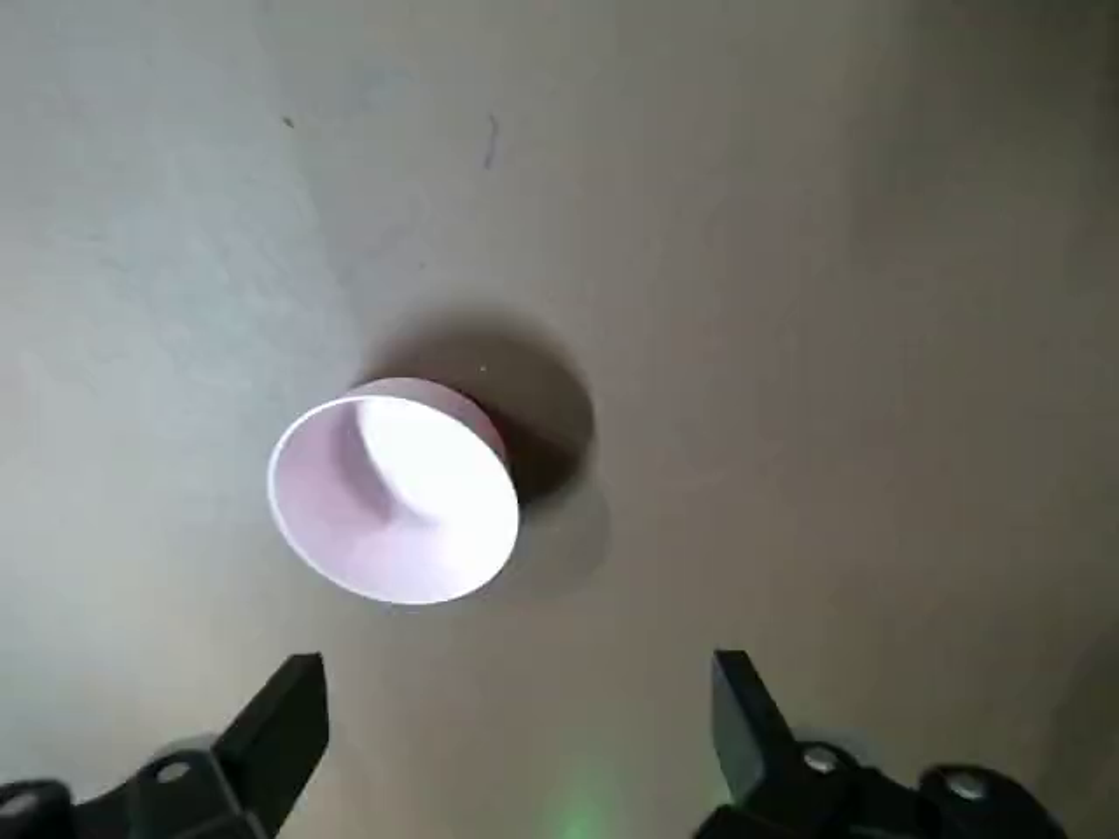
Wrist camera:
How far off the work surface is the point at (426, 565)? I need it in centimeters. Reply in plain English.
Relative to the work surface, the height of the point at (426, 565) is 2.7 cm.

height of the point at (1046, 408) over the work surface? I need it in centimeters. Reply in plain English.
Relative to the work surface, the height of the point at (1046, 408) is 0.0 cm.

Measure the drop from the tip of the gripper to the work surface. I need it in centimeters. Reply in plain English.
The fingertips are 19.1 cm off the work surface.

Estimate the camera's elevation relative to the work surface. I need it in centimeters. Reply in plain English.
The lens's height over the work surface is 29.8 cm.

